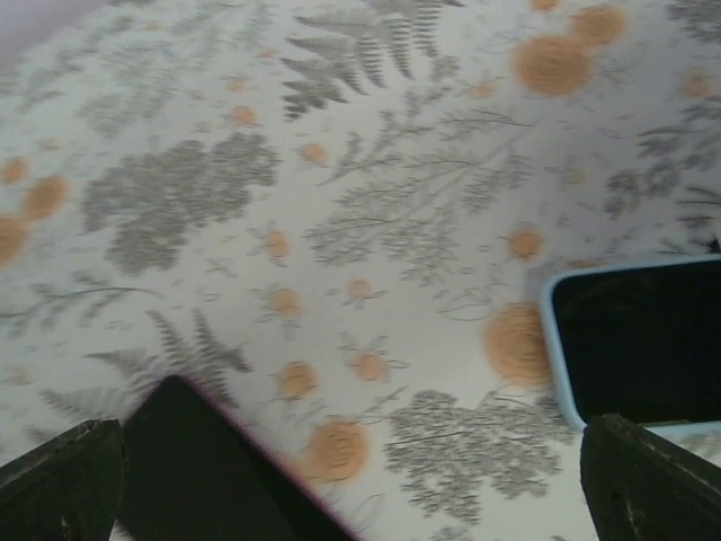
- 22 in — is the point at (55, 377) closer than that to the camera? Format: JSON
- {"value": true}
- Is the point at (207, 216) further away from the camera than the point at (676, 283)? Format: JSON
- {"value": true}
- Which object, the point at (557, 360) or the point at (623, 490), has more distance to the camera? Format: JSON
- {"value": "point at (557, 360)"}
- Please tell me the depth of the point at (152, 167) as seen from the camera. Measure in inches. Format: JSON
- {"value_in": 12.2}
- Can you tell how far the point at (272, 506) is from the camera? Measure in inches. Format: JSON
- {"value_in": 8.7}
